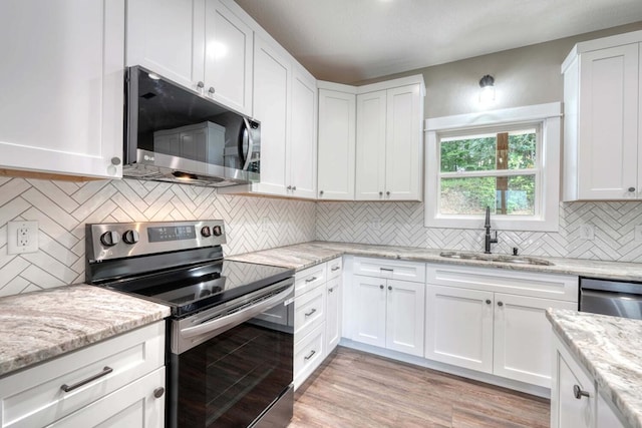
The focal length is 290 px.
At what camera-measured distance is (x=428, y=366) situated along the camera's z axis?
7.55 ft

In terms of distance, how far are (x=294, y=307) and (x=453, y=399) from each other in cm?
127

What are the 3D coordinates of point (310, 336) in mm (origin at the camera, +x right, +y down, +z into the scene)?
(-74, 855, 1994)

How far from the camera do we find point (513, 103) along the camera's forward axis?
2.47m

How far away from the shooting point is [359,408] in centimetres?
182

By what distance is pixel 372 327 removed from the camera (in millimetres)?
2441

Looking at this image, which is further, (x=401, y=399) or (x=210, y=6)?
(x=401, y=399)

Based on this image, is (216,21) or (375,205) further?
(375,205)

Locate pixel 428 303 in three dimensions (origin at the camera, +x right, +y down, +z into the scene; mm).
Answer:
(845, 699, 2236)

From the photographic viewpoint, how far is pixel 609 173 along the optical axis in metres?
1.95

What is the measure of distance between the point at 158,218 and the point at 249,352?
2.98 ft

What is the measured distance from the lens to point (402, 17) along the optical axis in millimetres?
2084

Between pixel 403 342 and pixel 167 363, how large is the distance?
187 cm

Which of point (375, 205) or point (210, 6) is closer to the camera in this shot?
point (210, 6)

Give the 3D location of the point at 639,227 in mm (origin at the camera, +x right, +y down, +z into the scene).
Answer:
(2334, 96, 2092)

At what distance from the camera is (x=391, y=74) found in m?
2.95

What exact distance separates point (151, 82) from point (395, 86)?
211cm

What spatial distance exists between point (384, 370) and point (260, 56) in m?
2.50

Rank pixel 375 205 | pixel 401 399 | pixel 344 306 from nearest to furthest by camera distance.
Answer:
pixel 401 399 → pixel 344 306 → pixel 375 205

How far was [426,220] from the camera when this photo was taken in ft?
9.04

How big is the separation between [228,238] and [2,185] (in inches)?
46.3

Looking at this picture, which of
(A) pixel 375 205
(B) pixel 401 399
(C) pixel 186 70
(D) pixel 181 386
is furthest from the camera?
(A) pixel 375 205

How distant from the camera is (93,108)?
3.48 ft
